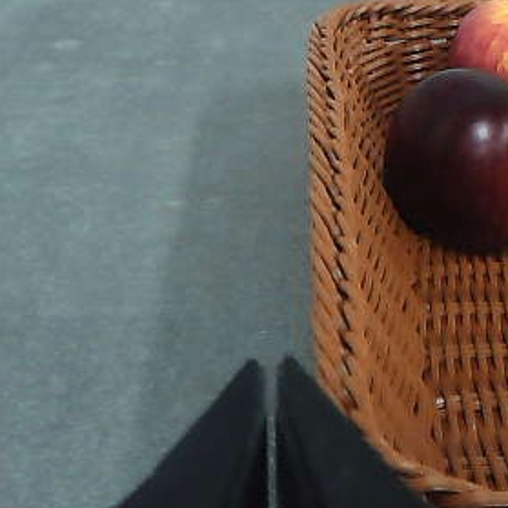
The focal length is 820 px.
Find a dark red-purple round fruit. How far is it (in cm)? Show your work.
Pixel: (470, 155)
Edge pixels: (449, 244), (492, 72)
Apparent span = √((492 - 449)² + (244 - 72)²) = 177 px
Real span ≈ 6.5 cm
Distance = focal length × real span / apparent span = 820 × 6.5 / 177 = 30.1 cm
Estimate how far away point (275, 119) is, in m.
0.434
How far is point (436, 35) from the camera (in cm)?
40.1
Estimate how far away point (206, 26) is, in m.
0.550
